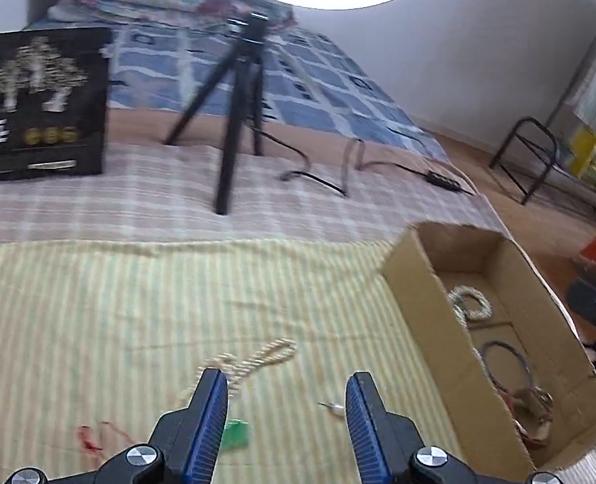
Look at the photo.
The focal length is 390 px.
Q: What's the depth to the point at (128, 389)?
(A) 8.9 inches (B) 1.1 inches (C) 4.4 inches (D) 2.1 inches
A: (A) 8.9 inches
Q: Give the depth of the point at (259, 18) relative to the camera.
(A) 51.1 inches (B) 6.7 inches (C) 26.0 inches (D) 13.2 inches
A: (D) 13.2 inches
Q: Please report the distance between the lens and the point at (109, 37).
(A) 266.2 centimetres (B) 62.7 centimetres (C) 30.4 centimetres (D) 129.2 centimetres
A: (C) 30.4 centimetres
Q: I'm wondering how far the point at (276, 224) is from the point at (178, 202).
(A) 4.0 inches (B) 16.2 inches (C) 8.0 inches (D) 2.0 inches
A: (A) 4.0 inches
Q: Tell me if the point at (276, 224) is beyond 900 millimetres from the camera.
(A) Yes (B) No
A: (B) No
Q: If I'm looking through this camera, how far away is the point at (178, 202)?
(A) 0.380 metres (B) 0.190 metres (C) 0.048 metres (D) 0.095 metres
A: (A) 0.380 metres
